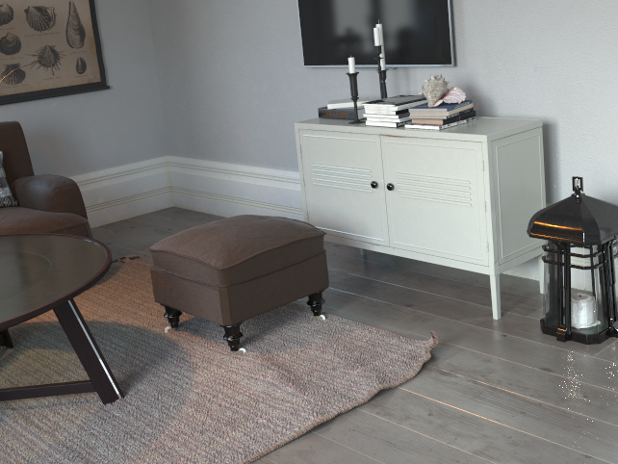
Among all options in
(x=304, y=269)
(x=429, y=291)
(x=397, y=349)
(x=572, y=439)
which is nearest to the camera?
(x=572, y=439)

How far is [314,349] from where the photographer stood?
3304 millimetres

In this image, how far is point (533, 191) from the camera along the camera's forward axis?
348 cm

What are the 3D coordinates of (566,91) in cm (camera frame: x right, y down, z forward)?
(108, -59, 349)

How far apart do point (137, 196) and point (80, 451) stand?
10.7 feet

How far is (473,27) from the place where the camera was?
3769mm

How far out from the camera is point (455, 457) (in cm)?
248

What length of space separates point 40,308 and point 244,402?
749 millimetres

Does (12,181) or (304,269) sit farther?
(12,181)

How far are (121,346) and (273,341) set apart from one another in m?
0.64

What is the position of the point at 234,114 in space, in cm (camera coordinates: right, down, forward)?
(-46, -73, 531)

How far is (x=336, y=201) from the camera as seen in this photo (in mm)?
3985

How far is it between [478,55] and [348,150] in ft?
2.40

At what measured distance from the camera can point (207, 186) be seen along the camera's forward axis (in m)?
5.66

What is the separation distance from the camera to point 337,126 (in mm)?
3849

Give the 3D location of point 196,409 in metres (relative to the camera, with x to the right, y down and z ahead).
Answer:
(-0.37, 0.59, 2.95)

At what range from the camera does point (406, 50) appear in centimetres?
406

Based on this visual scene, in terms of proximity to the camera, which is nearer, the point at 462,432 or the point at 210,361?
the point at 462,432

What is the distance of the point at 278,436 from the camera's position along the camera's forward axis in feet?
8.88

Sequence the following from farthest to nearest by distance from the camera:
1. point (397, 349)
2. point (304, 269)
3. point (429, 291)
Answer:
point (429, 291) > point (304, 269) > point (397, 349)

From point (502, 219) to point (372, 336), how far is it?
690 millimetres

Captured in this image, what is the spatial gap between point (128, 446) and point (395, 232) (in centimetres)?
151

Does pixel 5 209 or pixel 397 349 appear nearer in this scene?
pixel 397 349
